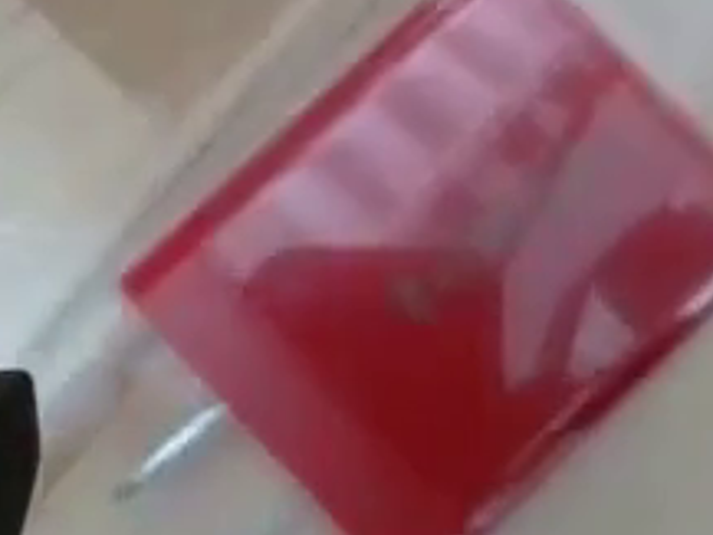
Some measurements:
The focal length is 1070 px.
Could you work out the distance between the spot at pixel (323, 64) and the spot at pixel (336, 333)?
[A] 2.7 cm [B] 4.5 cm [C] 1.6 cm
B

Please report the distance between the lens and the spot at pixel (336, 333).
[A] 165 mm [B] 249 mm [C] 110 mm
C

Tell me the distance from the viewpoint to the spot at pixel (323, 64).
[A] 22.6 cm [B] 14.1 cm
B

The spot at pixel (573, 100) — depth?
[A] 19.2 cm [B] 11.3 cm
B

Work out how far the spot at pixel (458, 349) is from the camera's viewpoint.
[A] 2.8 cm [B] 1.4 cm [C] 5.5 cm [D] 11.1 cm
D

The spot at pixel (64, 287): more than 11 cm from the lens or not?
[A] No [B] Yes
B

